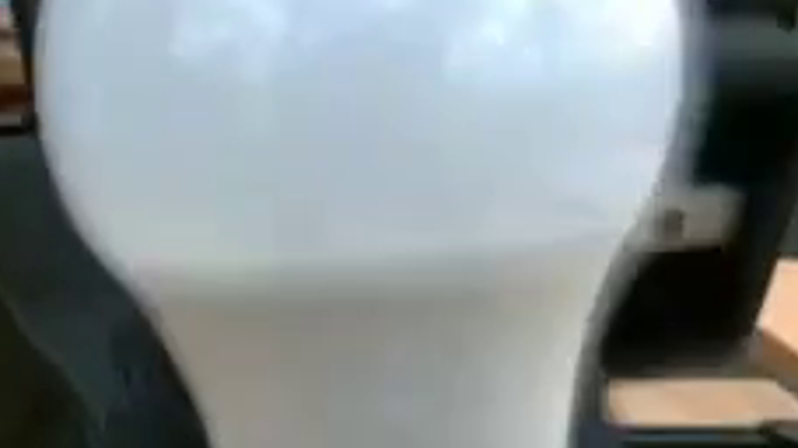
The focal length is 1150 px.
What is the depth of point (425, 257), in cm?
8.0
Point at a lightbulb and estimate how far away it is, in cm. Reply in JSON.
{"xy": [365, 50], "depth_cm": 7.5}
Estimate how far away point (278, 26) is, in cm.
7.7
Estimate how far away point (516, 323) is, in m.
0.085
